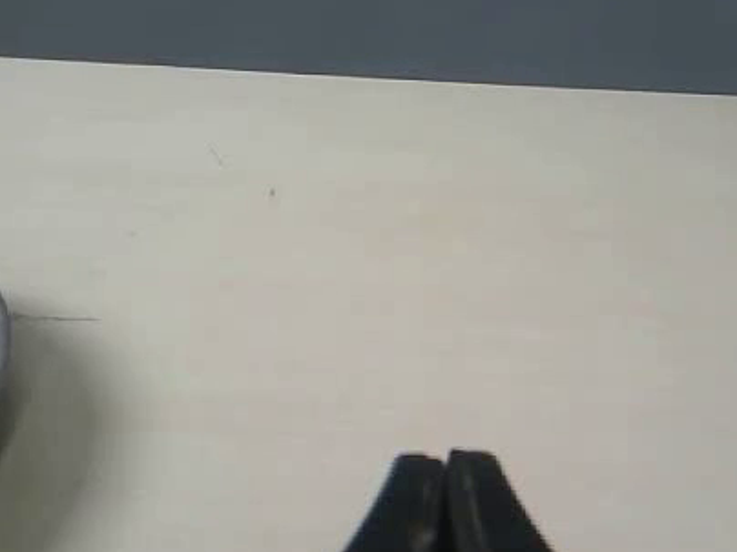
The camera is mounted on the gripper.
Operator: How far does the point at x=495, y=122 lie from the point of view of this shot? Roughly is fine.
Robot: ~61 centimeters
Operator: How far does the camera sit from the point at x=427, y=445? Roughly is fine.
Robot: ~37 centimeters
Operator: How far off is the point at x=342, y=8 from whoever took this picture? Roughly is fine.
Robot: ~86 centimeters
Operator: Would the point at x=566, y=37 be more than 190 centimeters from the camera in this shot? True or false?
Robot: false
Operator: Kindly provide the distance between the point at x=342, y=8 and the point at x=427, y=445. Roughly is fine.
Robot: ~59 centimeters
